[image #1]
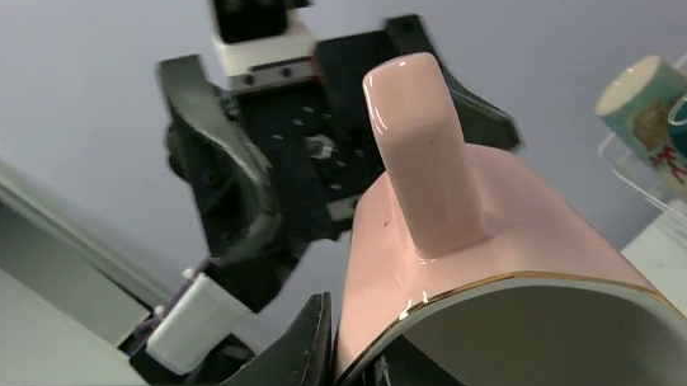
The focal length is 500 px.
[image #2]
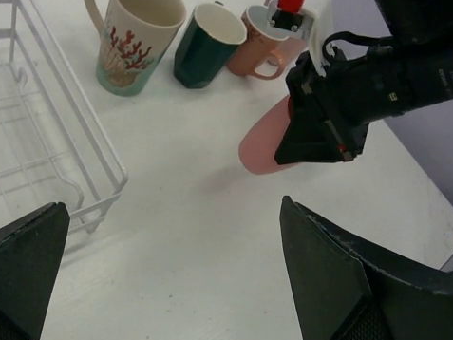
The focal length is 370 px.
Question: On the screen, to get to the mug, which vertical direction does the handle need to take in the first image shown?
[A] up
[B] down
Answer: [B]

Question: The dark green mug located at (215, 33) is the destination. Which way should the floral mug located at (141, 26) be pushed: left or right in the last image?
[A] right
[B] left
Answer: [A]

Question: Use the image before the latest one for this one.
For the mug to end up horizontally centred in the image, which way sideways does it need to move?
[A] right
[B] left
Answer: [B]

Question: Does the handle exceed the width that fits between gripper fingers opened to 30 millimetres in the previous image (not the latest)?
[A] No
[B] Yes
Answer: [A]

